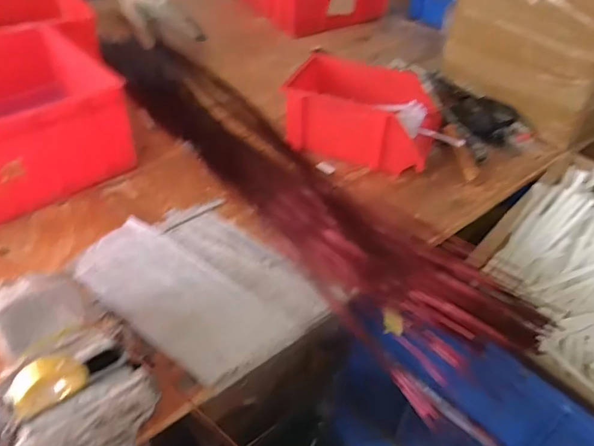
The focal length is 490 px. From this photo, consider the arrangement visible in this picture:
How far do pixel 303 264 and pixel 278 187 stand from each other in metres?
0.16

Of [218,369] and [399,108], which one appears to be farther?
[399,108]

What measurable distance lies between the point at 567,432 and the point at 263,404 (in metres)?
0.76

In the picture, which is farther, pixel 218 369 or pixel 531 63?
pixel 531 63

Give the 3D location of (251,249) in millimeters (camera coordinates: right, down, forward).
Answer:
(-62, 36, 664)

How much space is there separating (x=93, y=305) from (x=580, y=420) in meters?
0.60

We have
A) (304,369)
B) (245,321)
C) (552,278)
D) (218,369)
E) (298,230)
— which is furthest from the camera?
(304,369)

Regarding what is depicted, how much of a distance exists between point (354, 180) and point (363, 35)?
1.992 ft

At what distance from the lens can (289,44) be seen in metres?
1.16

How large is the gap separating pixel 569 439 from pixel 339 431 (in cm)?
69.3

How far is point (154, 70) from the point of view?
3.342 feet

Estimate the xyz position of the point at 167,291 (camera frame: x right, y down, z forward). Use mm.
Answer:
(-157, 83, 590)

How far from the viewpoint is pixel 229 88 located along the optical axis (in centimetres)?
95.2

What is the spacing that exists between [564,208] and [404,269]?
12.60 inches

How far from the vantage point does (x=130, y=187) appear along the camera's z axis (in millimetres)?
735

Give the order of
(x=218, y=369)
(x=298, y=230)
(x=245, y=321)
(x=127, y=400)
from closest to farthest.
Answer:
(x=127, y=400), (x=218, y=369), (x=245, y=321), (x=298, y=230)

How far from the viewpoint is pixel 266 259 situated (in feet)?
2.13

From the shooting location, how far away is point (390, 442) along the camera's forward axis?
3.305ft

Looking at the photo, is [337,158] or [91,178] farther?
[337,158]

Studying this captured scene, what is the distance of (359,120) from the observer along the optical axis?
2.444ft

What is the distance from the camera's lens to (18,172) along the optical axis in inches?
25.90

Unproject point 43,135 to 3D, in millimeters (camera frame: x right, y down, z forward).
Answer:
(-340, -117, 653)

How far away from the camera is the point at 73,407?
36.3 cm
